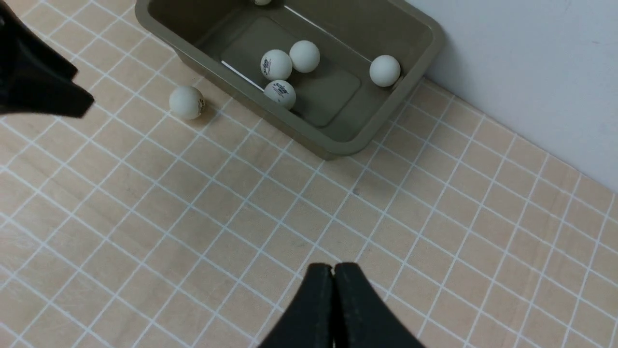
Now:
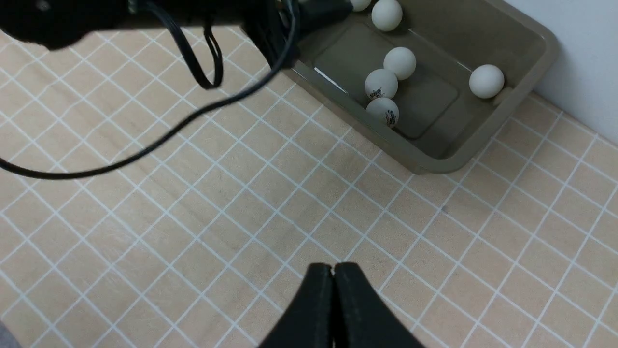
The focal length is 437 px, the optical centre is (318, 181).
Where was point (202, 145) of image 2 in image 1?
[105, 143]
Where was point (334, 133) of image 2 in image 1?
[245, 125]
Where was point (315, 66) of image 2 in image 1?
[221, 60]
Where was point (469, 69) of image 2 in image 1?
[369, 60]
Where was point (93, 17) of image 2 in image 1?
moved
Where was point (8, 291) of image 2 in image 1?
out of view
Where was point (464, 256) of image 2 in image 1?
[373, 233]
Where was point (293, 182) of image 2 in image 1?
[206, 175]
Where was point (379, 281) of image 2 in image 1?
[297, 264]
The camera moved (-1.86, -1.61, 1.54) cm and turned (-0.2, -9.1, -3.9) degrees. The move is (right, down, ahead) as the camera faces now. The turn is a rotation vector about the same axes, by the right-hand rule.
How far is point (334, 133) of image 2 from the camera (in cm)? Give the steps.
Same point in image 1: (245, 125)
Lens distortion: small
Corrected for the turn = (245, 125) rotated by (0.2, 9.1, 3.9) degrees = (319, 122)
Disparity in x = 319 - 334 = -15 px
Pixels from centre = 319 - 318 = 1 px
Depth = (focal length * move right - pixels from centre * move ahead) / disparity = (437 * (-1.86) - 1 * 1.54) / (-15) = (-812.82 - 1.54) / (-15) = -814.36 / (-15) = 54.3 cm
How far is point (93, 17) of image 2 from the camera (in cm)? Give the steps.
Same point in image 1: it moved, so can't triangulate
Depth ~ 25.7 cm
